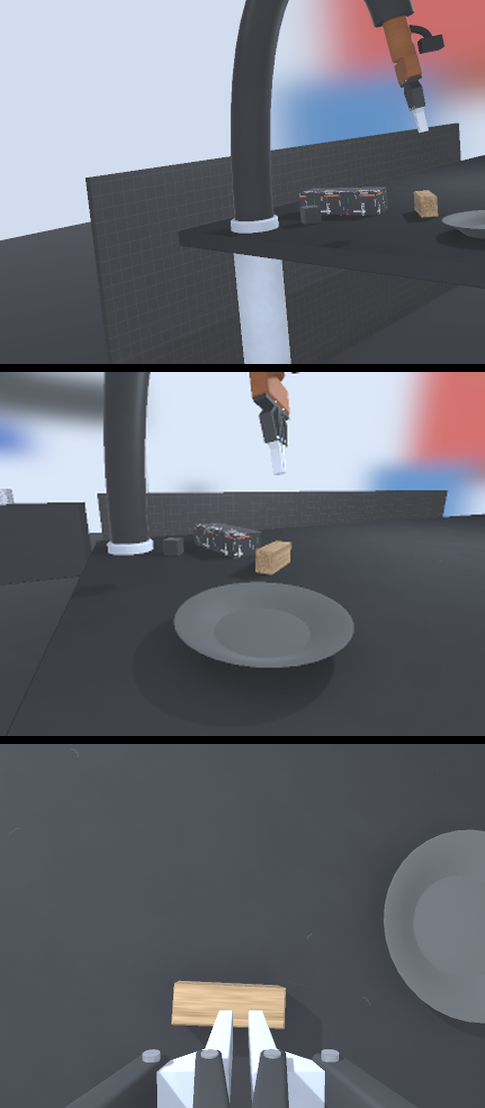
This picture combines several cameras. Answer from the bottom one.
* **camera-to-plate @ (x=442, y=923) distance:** 306 mm
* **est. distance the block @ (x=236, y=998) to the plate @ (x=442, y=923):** 191 mm
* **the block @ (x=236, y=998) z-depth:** 254 mm
